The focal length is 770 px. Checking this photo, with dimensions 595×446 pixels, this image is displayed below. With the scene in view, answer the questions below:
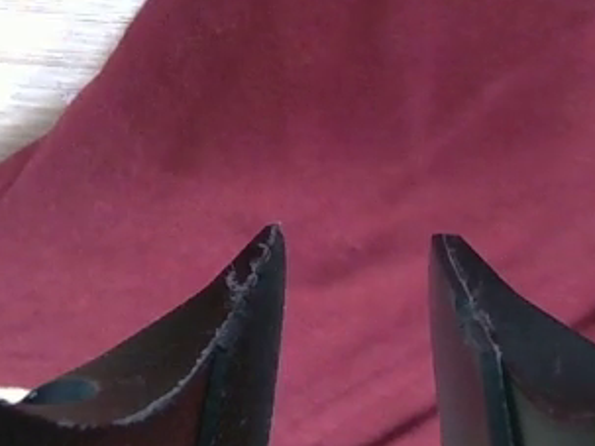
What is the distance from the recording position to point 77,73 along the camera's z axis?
16.2cm

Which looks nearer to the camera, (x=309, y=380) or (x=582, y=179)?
(x=582, y=179)

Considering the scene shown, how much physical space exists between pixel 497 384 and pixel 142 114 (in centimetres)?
10.3

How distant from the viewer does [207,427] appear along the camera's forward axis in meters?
0.073

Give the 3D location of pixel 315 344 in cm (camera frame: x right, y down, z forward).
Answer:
(0.5, 3.2, 20.8)

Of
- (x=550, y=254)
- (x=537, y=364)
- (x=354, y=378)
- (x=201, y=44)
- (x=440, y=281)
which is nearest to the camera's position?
(x=537, y=364)

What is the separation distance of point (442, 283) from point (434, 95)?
0.166ft

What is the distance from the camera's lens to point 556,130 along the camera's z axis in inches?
6.04

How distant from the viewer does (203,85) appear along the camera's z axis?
154mm

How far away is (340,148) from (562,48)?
1.97 inches

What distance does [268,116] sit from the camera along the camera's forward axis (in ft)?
0.519

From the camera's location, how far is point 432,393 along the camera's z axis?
0.217 m

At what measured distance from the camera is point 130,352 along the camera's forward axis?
9.2cm

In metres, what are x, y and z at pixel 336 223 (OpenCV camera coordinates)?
(0.009, 0.000, 0.177)

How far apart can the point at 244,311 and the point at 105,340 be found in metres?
0.113

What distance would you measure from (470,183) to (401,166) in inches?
0.61

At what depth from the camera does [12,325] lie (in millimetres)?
206

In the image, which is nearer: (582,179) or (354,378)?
(582,179)

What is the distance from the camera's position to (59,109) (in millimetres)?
169

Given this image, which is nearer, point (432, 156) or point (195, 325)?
point (195, 325)

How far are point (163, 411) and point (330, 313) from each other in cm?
13.3

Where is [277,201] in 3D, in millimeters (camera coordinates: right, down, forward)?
(-4, -5, 173)

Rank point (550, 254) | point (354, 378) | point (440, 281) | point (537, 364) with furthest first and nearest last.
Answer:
point (354, 378), point (550, 254), point (440, 281), point (537, 364)
